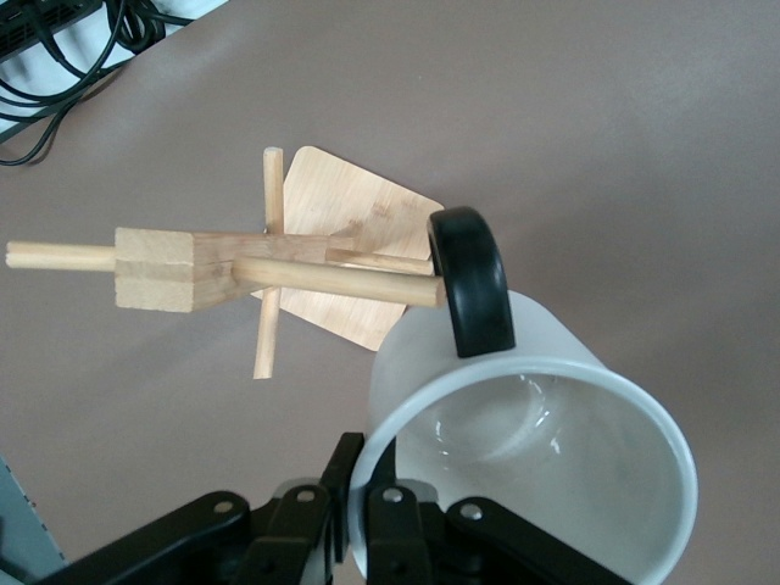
If the image were mirrored left-to-right, which side would the rack peg be on relative to the black handle, right or left? Format: JSON
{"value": "right"}
If this photo were rotated a quarter turn counterclockwise, would the rack peg end up above or below the black handle? Format: JSON
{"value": "below"}
